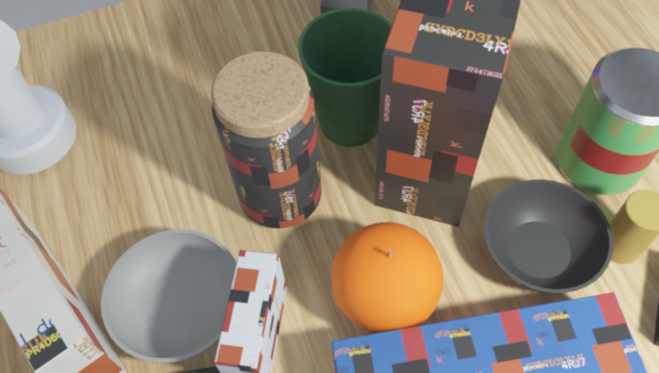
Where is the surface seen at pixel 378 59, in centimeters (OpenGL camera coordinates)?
(4.2, 11.0, -57.3)

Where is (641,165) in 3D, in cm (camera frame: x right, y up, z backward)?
(24.8, 1.6, -52.4)

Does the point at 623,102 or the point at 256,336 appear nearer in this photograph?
the point at 256,336

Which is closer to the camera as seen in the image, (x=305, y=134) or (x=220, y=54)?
(x=305, y=134)

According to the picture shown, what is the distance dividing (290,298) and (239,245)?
0.07 m

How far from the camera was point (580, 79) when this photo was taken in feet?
2.06

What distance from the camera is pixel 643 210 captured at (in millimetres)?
486

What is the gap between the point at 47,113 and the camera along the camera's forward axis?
23.10 inches

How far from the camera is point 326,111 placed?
0.55 m

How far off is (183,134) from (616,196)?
0.39 m

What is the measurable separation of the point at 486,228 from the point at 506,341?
0.10 meters

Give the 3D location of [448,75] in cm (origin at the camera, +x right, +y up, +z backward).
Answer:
(7.2, 6.7, -40.0)

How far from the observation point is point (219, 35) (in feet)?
2.21

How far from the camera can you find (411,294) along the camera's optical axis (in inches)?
17.93

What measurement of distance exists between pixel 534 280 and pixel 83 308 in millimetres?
351

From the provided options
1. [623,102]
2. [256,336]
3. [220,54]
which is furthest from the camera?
[220,54]

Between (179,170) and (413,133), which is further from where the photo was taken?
(179,170)

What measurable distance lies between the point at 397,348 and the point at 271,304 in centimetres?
9.3

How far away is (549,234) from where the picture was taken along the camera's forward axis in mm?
545

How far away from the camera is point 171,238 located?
1.751ft

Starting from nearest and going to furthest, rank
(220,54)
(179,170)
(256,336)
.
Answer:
(256,336), (179,170), (220,54)

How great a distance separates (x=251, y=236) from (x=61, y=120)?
20.1 cm

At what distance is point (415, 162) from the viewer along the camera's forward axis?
49.0 cm
